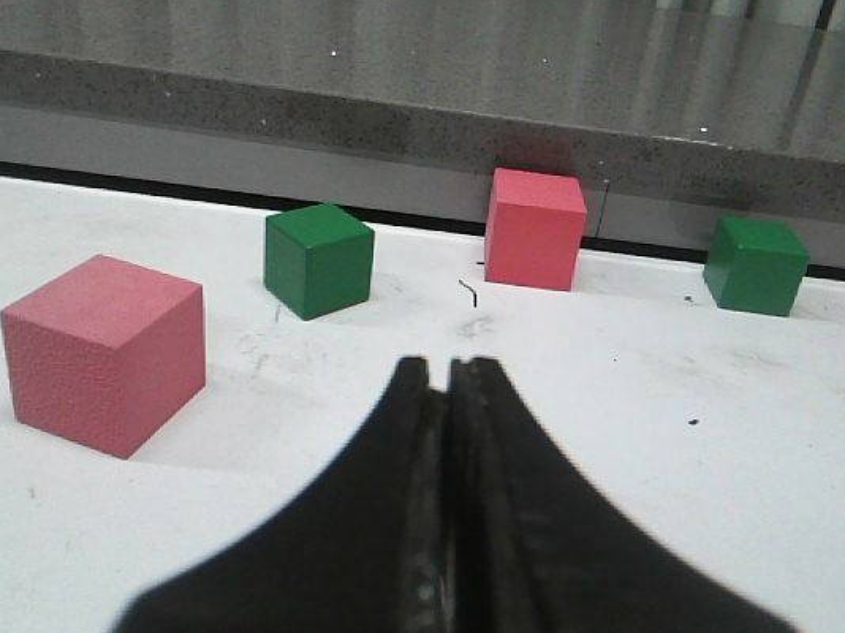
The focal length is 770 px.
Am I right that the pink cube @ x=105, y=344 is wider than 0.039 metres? Yep.
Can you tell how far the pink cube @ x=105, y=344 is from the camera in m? 0.316
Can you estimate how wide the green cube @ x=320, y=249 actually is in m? 0.063
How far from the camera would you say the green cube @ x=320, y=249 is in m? 0.440
